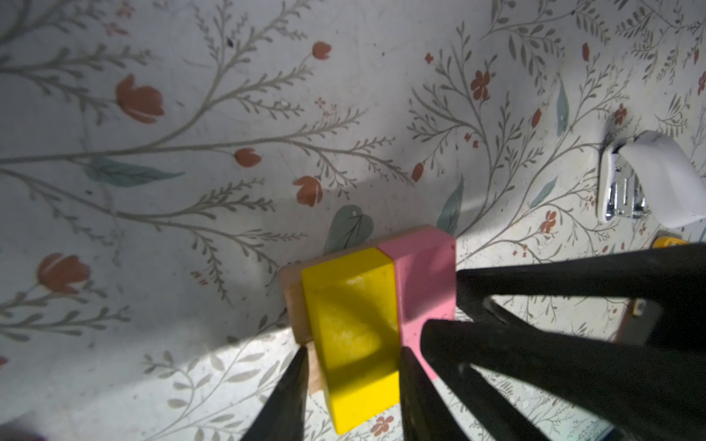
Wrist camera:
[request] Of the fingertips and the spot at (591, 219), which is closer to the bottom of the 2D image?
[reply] The fingertips are closer to the bottom edge than the spot at (591, 219).
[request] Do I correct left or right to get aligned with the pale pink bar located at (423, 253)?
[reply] Looks like right.
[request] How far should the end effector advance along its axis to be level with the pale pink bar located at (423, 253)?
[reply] Estimated 1.5 centimetres.
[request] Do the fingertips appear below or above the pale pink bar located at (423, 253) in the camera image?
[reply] The fingertips appear below the pale pink bar located at (423, 253) in the camera image.
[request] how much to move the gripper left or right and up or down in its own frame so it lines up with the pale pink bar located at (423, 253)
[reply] Move the gripper 2.6 centimetres to the right and 3.7 centimetres up.
